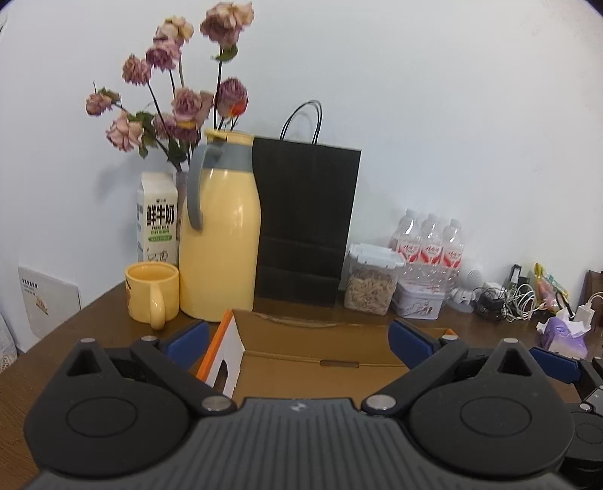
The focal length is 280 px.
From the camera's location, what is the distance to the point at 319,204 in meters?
0.549

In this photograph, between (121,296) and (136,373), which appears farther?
(121,296)

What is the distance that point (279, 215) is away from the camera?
563 mm

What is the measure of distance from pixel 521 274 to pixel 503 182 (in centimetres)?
30.3

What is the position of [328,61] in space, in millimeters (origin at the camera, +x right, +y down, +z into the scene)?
(70, -464, 569)

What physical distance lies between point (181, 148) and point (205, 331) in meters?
0.507

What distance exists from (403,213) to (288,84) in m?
0.421

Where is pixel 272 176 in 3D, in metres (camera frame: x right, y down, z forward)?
(-0.055, -0.152, 0.549)

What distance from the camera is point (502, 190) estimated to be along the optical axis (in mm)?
632

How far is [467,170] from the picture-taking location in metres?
0.625

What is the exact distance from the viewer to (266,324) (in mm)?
370

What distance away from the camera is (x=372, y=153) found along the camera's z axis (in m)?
0.625

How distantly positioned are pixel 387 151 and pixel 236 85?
37.8 centimetres

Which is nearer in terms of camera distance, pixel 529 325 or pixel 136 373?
pixel 136 373

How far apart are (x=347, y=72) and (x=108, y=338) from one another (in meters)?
0.732

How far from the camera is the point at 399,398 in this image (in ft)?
0.201

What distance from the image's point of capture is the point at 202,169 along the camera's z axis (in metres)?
0.415

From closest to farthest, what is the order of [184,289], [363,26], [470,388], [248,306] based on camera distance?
[470,388] → [184,289] → [248,306] → [363,26]

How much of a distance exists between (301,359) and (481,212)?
0.619 metres

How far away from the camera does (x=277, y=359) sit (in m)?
0.380

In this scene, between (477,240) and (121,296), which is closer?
(121,296)

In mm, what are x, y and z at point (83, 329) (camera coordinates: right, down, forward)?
(-341, 123, 335)

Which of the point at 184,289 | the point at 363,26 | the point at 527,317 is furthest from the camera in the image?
the point at 527,317
